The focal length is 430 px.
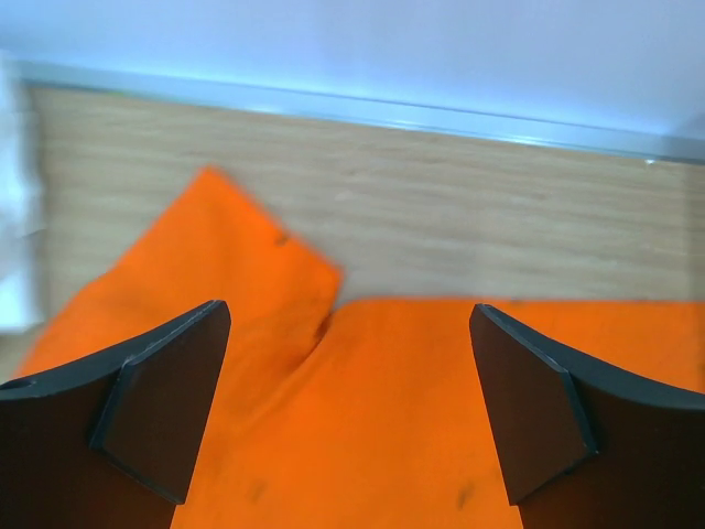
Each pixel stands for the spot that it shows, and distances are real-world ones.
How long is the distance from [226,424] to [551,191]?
0.326 m

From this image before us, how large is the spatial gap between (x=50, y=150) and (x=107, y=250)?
0.122 metres

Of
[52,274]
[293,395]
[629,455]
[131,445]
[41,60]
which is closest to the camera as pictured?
[629,455]

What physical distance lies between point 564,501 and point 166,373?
91mm

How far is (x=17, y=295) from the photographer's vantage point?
33.5cm

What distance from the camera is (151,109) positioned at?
40.5 centimetres

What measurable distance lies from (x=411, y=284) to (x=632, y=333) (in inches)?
6.94

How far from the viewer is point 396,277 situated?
0.352 metres

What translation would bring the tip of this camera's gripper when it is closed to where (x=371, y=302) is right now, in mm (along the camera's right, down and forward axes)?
(17, 13, 196)

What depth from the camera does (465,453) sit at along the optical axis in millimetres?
311

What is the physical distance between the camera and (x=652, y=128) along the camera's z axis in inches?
14.91

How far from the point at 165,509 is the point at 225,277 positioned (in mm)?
261

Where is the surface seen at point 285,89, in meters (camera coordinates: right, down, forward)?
(-0.064, -0.163, 0.402)

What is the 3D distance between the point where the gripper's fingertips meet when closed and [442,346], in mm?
203

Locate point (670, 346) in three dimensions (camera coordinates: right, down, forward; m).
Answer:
(0.245, 0.064, 0.330)

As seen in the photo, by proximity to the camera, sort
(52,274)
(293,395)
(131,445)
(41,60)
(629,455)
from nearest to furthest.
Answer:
(629,455)
(131,445)
(293,395)
(52,274)
(41,60)

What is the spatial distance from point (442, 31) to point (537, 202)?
15.9 centimetres

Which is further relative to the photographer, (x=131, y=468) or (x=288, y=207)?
(x=288, y=207)

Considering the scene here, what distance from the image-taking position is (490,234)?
361 mm

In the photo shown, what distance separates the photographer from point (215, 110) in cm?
40.3

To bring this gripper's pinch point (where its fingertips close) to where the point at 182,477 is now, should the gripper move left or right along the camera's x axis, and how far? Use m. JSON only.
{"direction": "left", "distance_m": 0.043}

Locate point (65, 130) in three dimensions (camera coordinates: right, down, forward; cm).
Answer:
(-27.1, -12.5, 40.1)

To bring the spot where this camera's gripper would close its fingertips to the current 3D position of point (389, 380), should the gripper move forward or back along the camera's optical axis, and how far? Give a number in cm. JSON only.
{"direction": "forward", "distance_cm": 17.8}

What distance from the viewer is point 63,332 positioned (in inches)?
13.51

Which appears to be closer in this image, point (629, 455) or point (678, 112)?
point (629, 455)

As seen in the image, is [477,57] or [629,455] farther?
[477,57]

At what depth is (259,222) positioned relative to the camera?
366 millimetres
